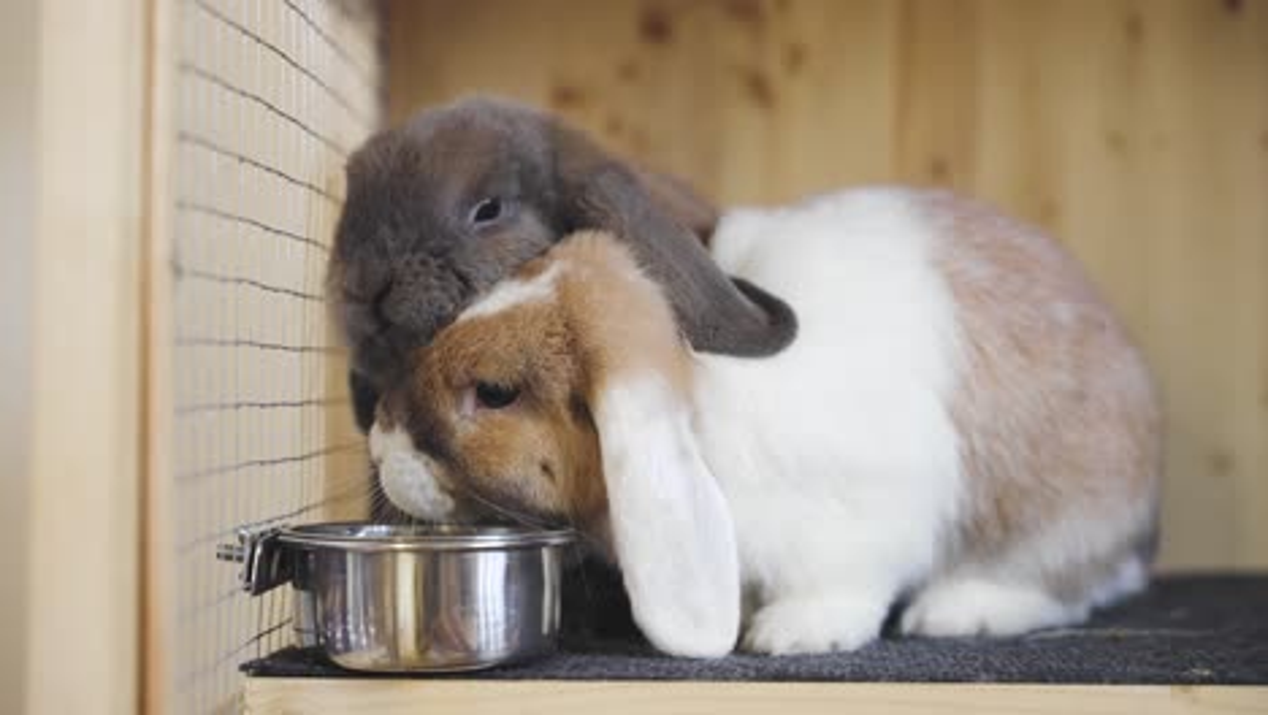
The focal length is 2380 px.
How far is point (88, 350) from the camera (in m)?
0.803
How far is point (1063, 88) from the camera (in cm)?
124.9
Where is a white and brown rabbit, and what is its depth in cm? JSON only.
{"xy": [806, 440], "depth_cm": 94.9}
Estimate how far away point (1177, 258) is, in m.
1.246
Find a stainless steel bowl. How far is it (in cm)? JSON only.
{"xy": [418, 591], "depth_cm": 85.4}
